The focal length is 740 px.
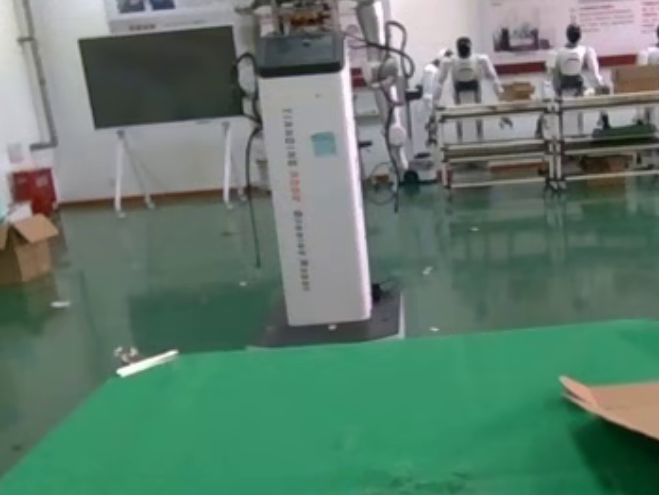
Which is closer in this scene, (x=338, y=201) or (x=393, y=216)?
(x=338, y=201)

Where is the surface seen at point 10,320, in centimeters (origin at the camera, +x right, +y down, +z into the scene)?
(-165.6, 38.8, 405.8)

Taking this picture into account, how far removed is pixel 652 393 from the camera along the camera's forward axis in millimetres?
668

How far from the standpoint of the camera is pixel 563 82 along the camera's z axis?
582.4cm

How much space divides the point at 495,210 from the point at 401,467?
4.695m

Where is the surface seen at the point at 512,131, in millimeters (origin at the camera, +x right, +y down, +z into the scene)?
(1458, -919, 5842)

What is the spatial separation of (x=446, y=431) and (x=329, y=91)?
2.244 meters

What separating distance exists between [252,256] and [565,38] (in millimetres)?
3503

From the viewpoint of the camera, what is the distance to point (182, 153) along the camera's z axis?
6.863 meters

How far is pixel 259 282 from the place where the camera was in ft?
14.074

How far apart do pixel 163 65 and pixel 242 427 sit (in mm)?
6286

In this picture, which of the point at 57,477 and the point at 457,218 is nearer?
the point at 57,477

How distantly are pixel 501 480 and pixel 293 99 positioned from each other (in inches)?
91.88

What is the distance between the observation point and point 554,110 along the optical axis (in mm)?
5619

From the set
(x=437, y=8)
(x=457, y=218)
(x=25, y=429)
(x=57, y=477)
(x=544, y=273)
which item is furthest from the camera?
(x=437, y=8)

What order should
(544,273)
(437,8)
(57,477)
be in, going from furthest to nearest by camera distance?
(437,8) → (544,273) → (57,477)

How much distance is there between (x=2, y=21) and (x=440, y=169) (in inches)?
159.67

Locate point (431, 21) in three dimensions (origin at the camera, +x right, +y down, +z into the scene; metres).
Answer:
(0.901, -1.955, 6.550)

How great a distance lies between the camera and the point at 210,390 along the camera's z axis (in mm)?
819

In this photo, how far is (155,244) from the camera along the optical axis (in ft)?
17.605

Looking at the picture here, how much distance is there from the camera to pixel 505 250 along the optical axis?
420.8cm

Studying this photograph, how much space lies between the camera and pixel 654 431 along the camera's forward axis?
20.86 inches

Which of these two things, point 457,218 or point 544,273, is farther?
point 457,218
